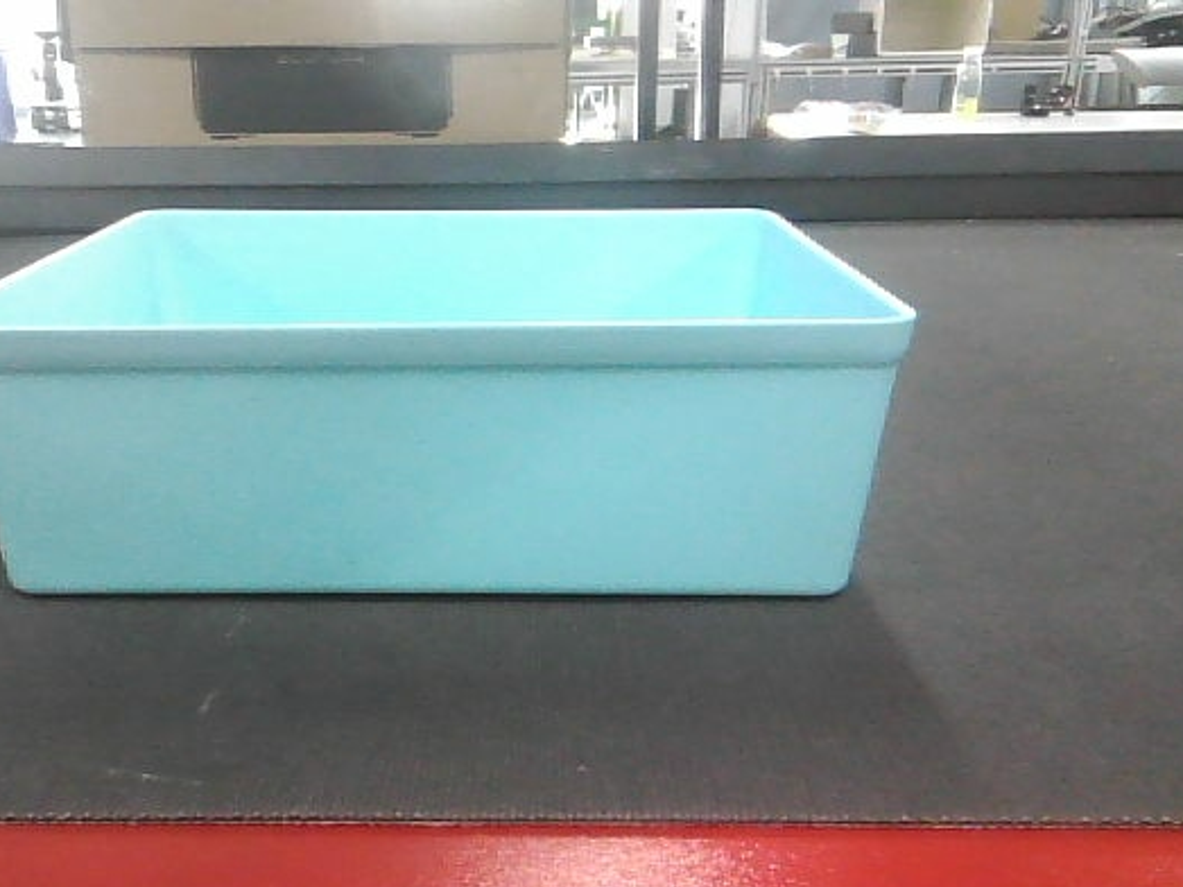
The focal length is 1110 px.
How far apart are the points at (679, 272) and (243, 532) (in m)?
0.293
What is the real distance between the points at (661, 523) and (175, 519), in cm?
16.7
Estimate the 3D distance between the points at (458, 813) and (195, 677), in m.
0.110
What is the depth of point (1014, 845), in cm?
27.7
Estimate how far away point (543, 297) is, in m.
0.575
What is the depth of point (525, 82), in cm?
109.1
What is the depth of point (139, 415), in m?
0.367
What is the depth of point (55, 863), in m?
0.279
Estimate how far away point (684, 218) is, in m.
0.562
